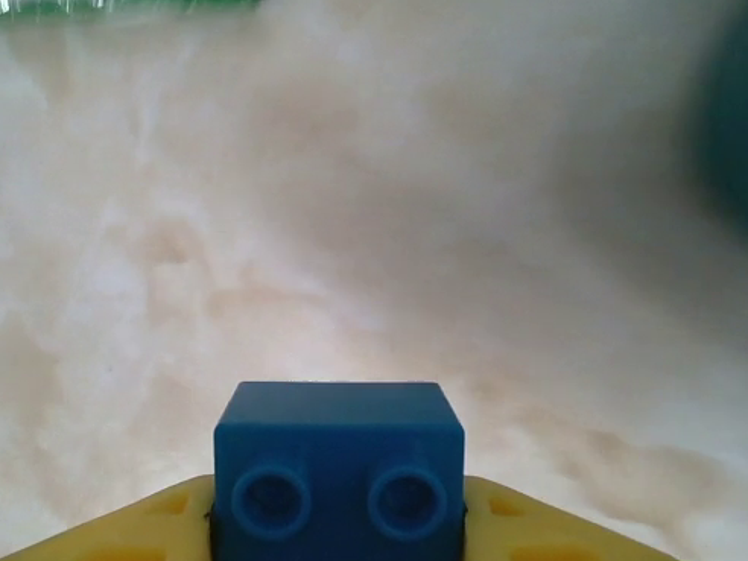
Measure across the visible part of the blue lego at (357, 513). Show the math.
Physical size ≈ 3.2 cm
Edges: (213, 513), (462, 513)
Size in the image = 462 - 213 = 249 px
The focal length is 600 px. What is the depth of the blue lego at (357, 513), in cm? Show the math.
Distance from the camera = focal length · physical size / size in the image = 600 · 3.2 / 249 = 7.7 cm
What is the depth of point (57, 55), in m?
0.165
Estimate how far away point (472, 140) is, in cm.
16.1
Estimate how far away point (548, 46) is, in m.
0.159
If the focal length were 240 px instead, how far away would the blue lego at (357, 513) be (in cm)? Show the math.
Distance from the camera = focal length · physical size / size in the image = 240 · 3.2 / 249 = 3.1 cm
